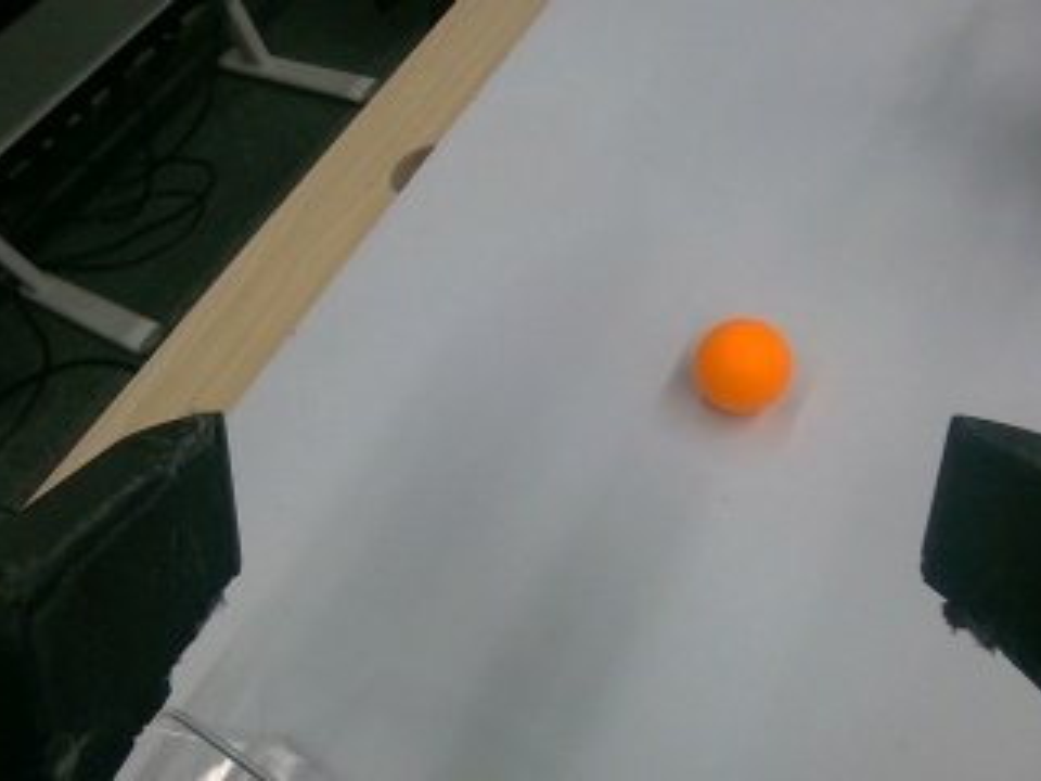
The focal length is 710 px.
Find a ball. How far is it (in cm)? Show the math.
Position in the image: (743, 362)
Edge pixels: (691, 366), (792, 366)
Span in the image = 792 - 691 = 101 px
Real span ≈ 4.1 cm
Distance from the camera = focal length · real span / span in the image = 710 · 4.1 / 101 = 28.8 cm
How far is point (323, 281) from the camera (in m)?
0.442
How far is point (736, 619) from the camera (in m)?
0.277
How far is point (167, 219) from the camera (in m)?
1.531
